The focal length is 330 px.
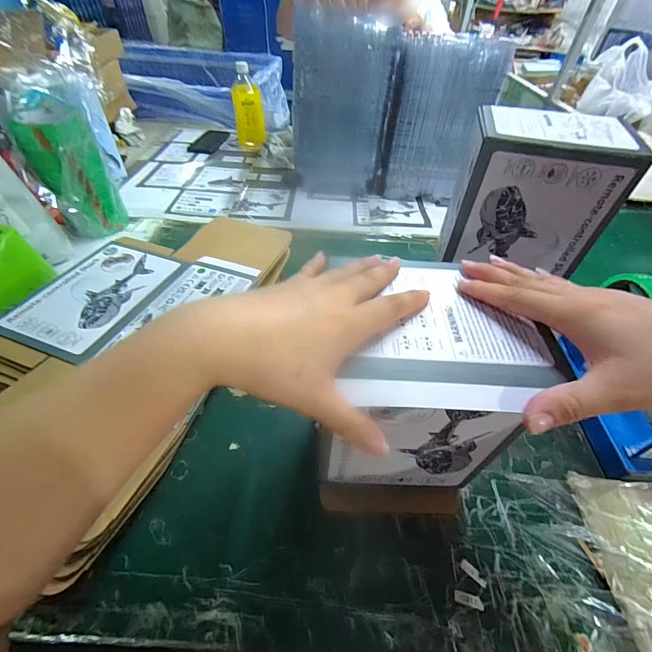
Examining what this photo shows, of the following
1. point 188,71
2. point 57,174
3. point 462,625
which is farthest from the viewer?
point 188,71

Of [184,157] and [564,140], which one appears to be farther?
[184,157]

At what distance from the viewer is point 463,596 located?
0.292 metres

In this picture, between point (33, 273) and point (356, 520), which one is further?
point (33, 273)

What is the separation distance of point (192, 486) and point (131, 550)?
0.221 ft

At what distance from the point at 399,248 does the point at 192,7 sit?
6.042 feet

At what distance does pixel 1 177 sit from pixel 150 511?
1.623 feet

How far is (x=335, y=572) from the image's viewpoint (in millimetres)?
301

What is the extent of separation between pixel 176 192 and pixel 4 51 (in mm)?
320

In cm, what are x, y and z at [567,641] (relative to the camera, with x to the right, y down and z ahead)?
(19.9, 25.8, 27.2)

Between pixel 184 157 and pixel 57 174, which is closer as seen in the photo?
pixel 57 174

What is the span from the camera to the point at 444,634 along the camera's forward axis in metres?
0.274

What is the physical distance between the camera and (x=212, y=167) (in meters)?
0.867

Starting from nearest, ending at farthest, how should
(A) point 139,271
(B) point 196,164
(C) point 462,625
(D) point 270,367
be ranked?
(D) point 270,367 < (C) point 462,625 < (A) point 139,271 < (B) point 196,164

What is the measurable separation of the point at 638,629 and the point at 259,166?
1.024 meters

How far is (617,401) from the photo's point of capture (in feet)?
0.524

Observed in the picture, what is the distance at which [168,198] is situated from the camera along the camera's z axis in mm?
747

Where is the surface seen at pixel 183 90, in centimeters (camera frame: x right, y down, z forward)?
(-45.4, -75.4, 104.5)

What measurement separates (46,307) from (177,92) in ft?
3.124

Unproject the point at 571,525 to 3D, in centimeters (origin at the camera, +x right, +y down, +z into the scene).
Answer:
(24.4, 19.7, 32.6)

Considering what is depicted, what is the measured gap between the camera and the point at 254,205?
0.749 metres

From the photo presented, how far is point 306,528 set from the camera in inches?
12.78

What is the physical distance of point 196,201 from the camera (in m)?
0.743
